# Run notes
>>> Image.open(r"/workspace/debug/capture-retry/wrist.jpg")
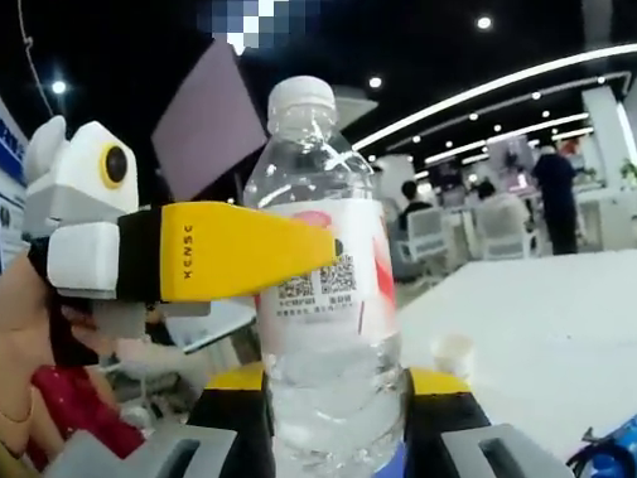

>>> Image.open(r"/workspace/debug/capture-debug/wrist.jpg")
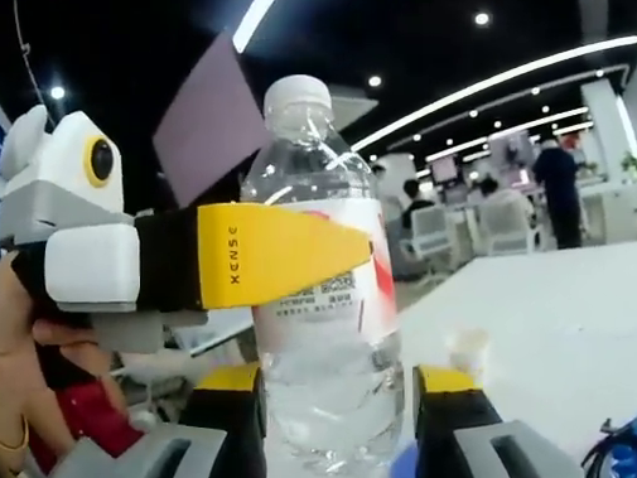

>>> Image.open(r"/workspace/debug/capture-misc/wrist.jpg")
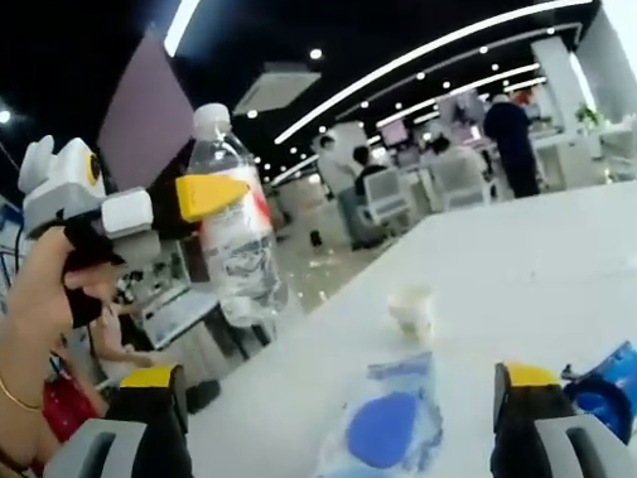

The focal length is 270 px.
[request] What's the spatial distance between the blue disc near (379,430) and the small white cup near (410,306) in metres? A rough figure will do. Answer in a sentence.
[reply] The 3D distance between the blue disc near (379,430) and the small white cup near (410,306) comes to 0.18 m.
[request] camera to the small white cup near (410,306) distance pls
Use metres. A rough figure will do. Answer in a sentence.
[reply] The depth of the small white cup near (410,306) is 0.35 m.
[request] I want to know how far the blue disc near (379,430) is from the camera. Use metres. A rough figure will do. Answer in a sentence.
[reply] The blue disc near (379,430) sits 0.23 m from the camera.
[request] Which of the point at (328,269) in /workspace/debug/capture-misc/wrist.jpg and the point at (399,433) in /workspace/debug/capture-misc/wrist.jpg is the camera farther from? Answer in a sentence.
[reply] Between the point at (399,433) in /workspace/debug/capture-misc/wrist.jpg and the point at (328,269) in /workspace/debug/capture-misc/wrist.jpg, the one that lies farther from the camera is the point at (328,269) in /workspace/debug/capture-misc/wrist.jpg.
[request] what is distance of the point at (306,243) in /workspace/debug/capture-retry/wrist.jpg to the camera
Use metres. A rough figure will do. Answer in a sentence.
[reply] The distance between the lens and the point at (306,243) in /workspace/debug/capture-retry/wrist.jpg is 0.07 m.
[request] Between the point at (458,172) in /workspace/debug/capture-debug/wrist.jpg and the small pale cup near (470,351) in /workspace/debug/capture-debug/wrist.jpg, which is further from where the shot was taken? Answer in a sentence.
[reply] Comparing how far the small pale cup near (470,351) in /workspace/debug/capture-debug/wrist.jpg and the point at (458,172) in /workspace/debug/capture-debug/wrist.jpg are from the camera, the farther is the point at (458,172) in /workspace/debug/capture-debug/wrist.jpg.
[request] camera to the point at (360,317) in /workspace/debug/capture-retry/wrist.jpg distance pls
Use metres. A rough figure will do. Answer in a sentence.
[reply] From the lens, the point at (360,317) in /workspace/debug/capture-retry/wrist.jpg is about 0.08 m away.
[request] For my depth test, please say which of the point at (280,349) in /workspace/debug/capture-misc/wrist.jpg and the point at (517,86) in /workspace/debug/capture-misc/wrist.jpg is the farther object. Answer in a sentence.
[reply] Of the point at (280,349) in /workspace/debug/capture-misc/wrist.jpg and the point at (517,86) in /workspace/debug/capture-misc/wrist.jpg, the camera is farther from the point at (517,86) in /workspace/debug/capture-misc/wrist.jpg.
